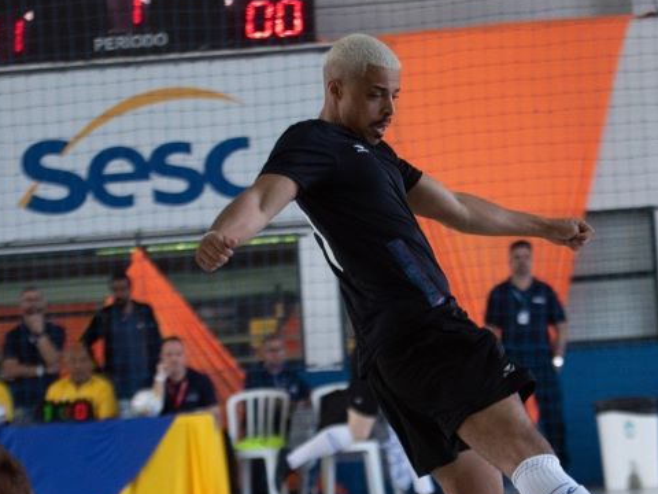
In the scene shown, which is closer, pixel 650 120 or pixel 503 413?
pixel 503 413

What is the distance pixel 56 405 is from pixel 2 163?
3106 mm

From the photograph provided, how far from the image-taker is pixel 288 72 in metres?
16.6

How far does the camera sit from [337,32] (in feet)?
57.3

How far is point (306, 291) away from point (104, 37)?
3152mm

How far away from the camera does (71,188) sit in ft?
55.6

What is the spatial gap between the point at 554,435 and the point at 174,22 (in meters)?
5.25

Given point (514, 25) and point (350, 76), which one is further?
point (514, 25)

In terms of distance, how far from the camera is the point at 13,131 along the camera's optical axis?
55.6 feet

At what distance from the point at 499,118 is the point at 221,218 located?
40.6ft

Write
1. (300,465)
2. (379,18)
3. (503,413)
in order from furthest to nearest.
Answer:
(379,18) → (300,465) → (503,413)

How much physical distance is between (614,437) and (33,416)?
546 cm

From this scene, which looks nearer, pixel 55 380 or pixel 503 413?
pixel 503 413

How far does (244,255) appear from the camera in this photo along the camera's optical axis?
16920mm

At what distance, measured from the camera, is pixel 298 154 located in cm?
477

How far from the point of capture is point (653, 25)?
650 inches

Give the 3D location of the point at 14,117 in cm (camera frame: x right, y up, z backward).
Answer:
(-307, 126, -1693)

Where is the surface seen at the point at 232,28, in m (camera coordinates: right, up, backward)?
(-0.88, 2.01, -15.78)

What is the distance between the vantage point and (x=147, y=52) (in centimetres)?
1586

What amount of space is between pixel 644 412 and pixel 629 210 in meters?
2.48

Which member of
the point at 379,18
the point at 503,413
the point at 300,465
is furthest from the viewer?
the point at 379,18

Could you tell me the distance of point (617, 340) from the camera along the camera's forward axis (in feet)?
54.4

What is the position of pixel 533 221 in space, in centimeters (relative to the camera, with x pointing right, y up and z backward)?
(64, 8, -531)
